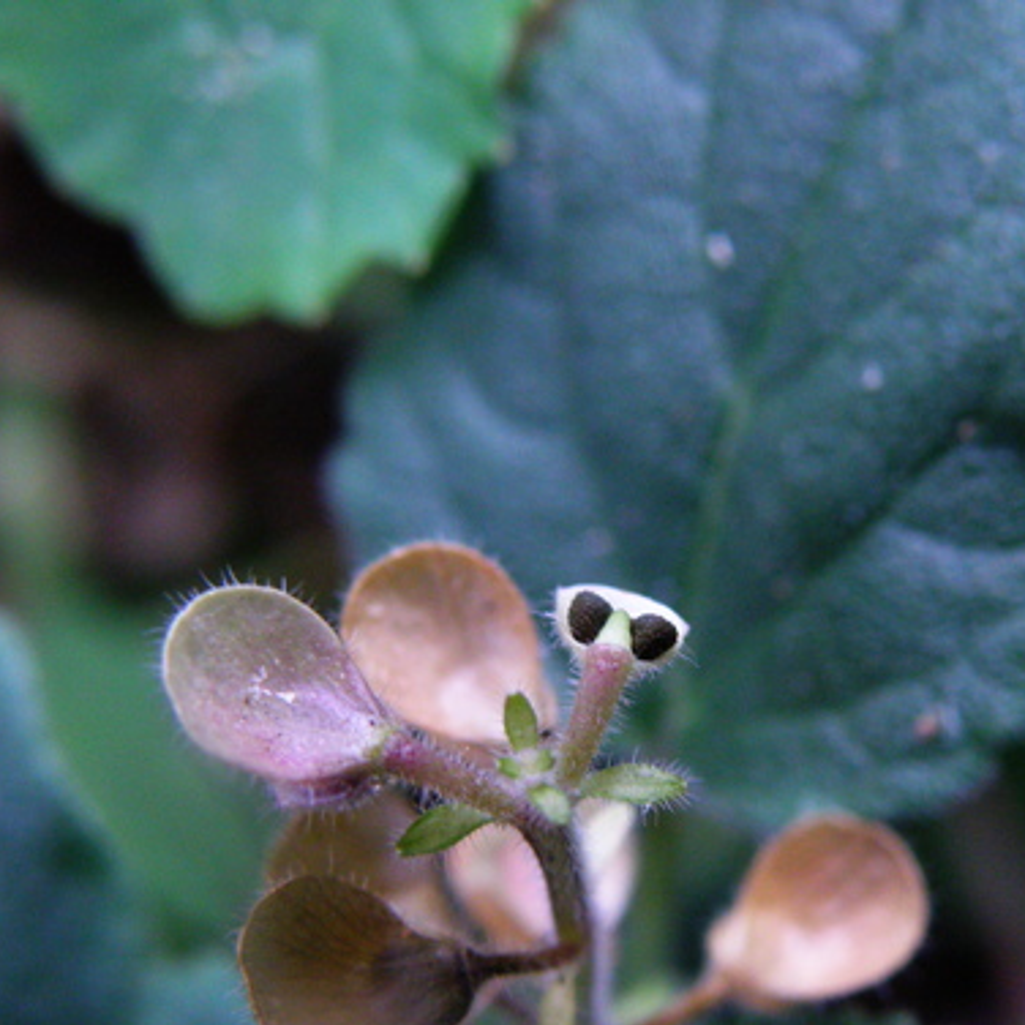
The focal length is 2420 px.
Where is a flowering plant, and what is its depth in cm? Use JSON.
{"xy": [535, 811], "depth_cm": 7.3}
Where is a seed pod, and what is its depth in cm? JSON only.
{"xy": [350, 977], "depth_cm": 7.5}
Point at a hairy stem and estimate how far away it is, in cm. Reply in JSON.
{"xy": [592, 710], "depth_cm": 7.2}
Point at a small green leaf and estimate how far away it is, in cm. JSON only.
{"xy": [636, 783], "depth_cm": 7.3}
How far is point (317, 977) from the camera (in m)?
0.075
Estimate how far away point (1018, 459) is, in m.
0.093
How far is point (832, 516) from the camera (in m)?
0.098
